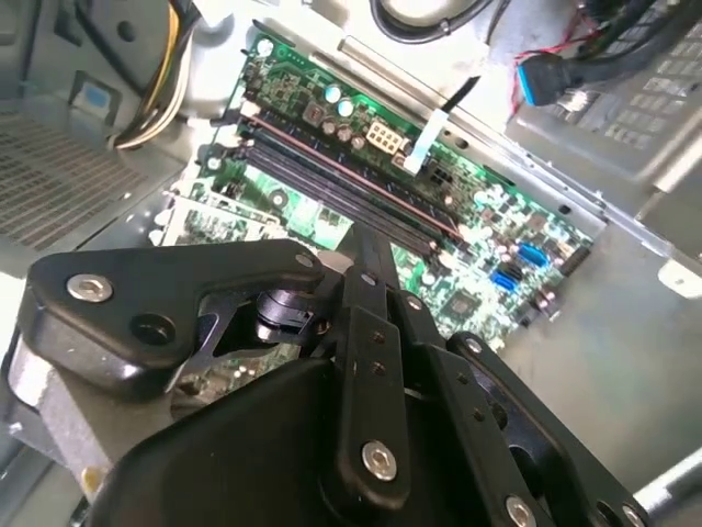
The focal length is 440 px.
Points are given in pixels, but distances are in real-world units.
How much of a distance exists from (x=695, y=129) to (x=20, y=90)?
1.040 ft

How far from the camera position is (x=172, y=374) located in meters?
0.07

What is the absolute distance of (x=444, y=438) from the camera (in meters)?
0.08

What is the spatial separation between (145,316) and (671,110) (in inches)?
6.73

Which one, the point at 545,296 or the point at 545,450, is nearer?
the point at 545,450

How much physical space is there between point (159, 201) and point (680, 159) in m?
0.24

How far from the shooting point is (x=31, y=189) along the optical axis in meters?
0.18

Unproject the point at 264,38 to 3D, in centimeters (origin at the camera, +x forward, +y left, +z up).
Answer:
(22.9, 4.5, 11.9)

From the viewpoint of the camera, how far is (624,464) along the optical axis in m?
0.21

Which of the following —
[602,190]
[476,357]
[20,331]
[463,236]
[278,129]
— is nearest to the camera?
[20,331]

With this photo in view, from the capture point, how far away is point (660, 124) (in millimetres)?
147

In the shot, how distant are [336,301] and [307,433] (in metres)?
0.05

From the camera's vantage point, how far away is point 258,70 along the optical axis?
0.24 metres

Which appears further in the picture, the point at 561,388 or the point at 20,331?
the point at 561,388

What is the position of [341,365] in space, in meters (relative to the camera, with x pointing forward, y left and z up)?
(0.081, 0.002, -0.019)

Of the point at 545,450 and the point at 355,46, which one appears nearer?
the point at 545,450

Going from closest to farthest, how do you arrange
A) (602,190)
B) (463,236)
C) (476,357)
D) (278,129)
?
(476,357)
(602,190)
(278,129)
(463,236)

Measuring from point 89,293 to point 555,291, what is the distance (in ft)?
0.96

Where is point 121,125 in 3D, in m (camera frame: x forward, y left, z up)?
(0.258, 0.137, 0.082)

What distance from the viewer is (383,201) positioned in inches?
10.32

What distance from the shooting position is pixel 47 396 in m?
0.07

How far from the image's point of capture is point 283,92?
0.789ft

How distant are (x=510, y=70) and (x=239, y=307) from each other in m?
0.22
